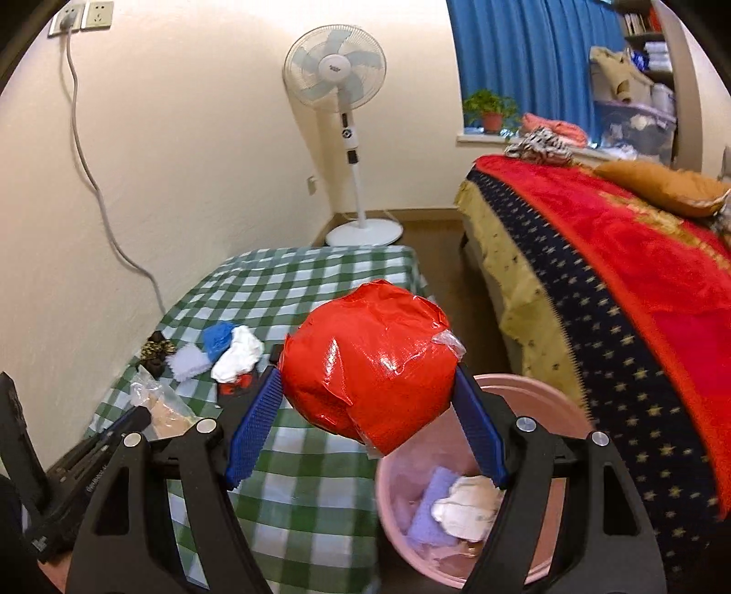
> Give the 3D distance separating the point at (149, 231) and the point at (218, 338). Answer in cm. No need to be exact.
about 30 centimetres
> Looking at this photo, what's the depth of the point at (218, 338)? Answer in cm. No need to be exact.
about 36 centimetres
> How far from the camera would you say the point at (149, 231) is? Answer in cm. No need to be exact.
about 43 centimetres
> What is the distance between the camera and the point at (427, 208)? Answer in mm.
about 1533 millimetres
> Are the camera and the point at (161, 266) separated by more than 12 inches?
yes
